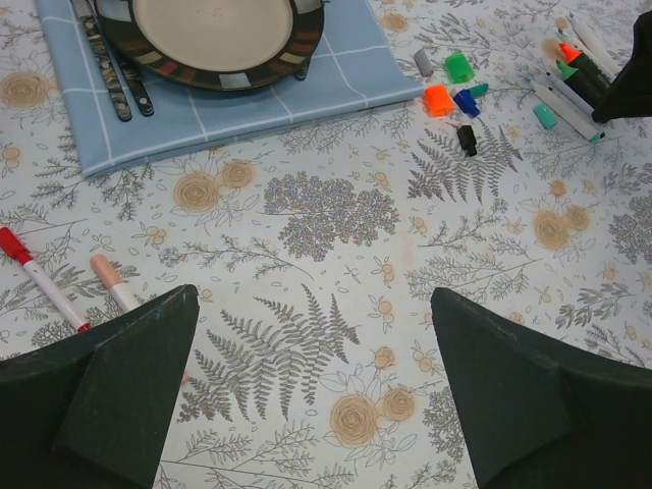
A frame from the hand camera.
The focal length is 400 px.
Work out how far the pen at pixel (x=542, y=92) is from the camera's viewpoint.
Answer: Around 486mm.
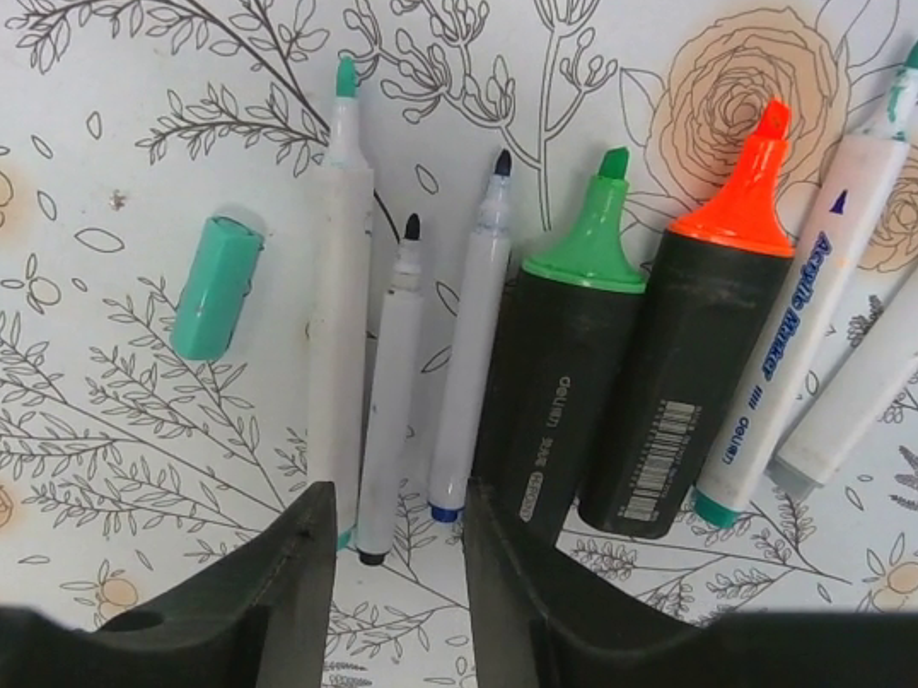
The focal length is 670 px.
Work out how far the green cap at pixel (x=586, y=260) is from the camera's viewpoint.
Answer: Around 138mm.
